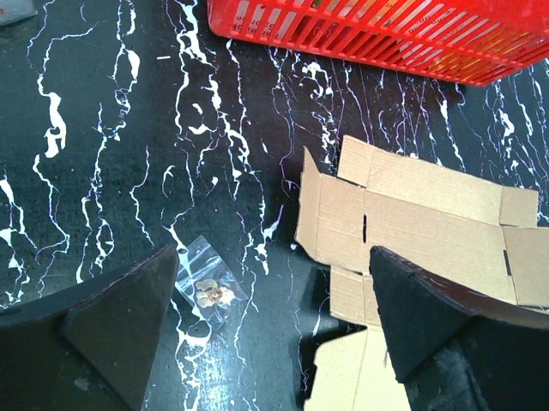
the basket located at 467,42 separation from fingertips: 34.1 centimeters
side offset the cardboard located at 420,209: Right 15.9 centimeters
the cardboard located at 420,209 distance from lens: 36.4 centimeters
